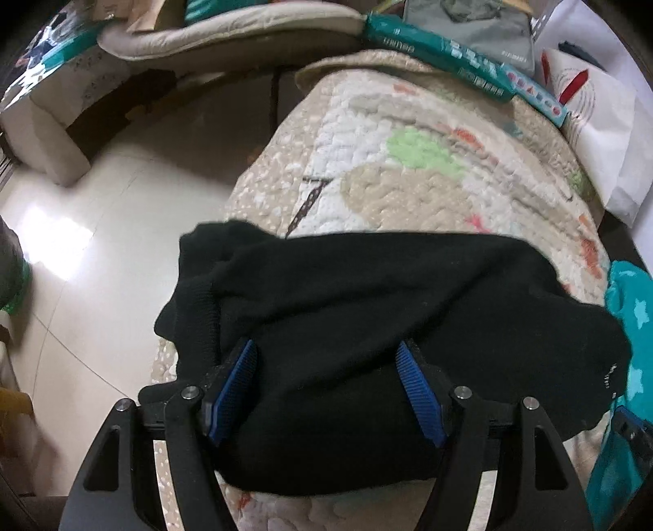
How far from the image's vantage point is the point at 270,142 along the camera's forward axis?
0.263 m

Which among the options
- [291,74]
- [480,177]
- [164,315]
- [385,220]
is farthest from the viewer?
[291,74]

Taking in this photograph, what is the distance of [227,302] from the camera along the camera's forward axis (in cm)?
14.1

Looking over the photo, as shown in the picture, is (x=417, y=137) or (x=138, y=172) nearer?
(x=417, y=137)

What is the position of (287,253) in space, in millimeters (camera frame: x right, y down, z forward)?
(-22, -13, 149)

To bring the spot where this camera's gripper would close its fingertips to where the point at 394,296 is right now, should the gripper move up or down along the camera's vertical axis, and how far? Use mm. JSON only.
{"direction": "up", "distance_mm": 22}

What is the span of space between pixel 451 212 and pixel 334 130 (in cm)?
14.5

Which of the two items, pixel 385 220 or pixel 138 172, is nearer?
pixel 385 220

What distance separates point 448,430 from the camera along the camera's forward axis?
0.061m

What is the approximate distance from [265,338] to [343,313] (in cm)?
4.6

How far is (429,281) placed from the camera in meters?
0.149

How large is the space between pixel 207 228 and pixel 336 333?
11.4 centimetres

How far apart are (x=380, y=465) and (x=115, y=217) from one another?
0.771 m

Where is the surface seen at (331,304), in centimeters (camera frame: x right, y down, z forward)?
(0.3, 1.7, 14.4)

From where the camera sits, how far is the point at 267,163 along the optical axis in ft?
0.750

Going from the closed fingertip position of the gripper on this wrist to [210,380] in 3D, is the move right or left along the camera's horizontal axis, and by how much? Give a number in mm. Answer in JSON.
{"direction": "left", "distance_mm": 44}

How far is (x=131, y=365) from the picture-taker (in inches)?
14.90

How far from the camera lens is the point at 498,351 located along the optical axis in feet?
0.466

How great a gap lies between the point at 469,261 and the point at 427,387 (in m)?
0.112

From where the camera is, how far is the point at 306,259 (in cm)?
14.9

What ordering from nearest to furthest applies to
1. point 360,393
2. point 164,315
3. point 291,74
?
point 360,393
point 164,315
point 291,74

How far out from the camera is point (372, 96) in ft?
0.898

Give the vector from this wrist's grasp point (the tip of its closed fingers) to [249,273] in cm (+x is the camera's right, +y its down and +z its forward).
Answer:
(-4.5, -3.6, 1.5)

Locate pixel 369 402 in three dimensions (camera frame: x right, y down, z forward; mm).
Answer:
(23, 66, 116)

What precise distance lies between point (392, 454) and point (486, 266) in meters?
0.145

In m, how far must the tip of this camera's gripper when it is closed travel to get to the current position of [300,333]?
0.015

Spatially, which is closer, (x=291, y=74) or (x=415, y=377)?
(x=415, y=377)
